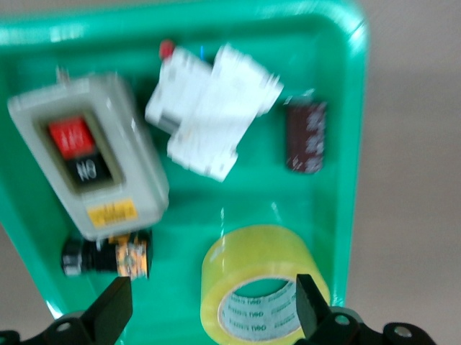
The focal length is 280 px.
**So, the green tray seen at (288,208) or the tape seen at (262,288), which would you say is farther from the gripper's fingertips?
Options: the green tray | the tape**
the tape

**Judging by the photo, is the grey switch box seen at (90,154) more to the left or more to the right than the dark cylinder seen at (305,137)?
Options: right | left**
left

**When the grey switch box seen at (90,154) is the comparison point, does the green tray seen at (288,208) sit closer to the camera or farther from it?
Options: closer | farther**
farther

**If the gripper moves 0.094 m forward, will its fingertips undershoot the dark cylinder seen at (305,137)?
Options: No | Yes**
No

